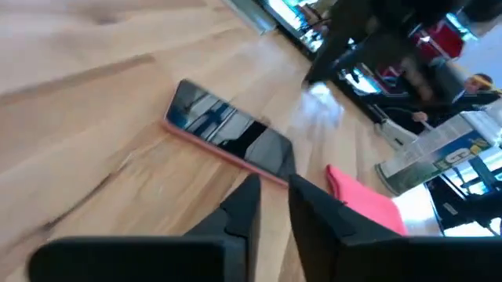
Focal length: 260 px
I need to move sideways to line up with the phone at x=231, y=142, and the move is 3.2 centimeters left.
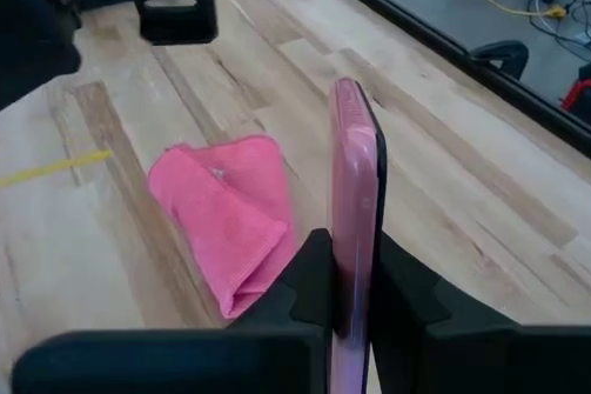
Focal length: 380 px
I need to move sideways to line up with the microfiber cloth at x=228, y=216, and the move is 7.6 centimeters left.
